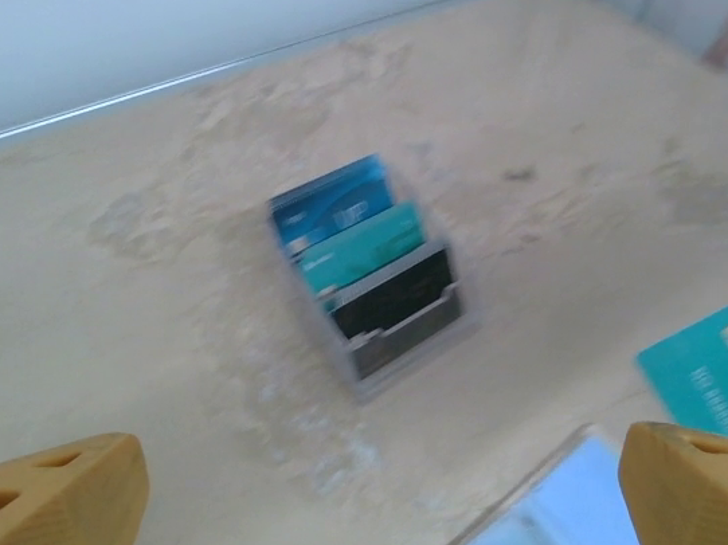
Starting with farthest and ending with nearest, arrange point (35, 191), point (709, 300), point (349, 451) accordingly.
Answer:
point (35, 191) → point (709, 300) → point (349, 451)

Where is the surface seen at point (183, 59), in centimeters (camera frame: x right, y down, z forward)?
(-21.0, -24.8, 60.3)

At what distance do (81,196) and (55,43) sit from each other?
7.94 inches

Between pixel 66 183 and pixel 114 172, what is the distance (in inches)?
1.54

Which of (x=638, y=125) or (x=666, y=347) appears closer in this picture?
(x=666, y=347)

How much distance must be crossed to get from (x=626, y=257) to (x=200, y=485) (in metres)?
0.349

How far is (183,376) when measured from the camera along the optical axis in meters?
0.342

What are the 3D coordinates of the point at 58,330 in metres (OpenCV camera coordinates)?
(-0.209, 0.040, 0.359)

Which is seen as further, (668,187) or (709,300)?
(668,187)

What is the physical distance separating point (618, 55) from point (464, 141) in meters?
0.257

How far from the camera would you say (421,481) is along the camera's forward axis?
0.308 m

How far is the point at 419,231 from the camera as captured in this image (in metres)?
0.358

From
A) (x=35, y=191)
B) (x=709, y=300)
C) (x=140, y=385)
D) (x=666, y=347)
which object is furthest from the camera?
(x=35, y=191)

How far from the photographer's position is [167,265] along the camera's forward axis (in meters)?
0.394

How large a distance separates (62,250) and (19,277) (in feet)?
0.112

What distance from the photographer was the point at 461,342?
0.363 m

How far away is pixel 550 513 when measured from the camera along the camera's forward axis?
296 millimetres

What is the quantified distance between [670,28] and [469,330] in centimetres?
57.2

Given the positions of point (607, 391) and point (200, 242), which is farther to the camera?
point (200, 242)

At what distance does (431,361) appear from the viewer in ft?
1.161

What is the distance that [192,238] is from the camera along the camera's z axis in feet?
1.345

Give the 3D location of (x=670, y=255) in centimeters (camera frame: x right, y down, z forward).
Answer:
(24.7, -1.3, 41.4)

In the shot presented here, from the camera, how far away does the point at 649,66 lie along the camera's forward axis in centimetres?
57.7
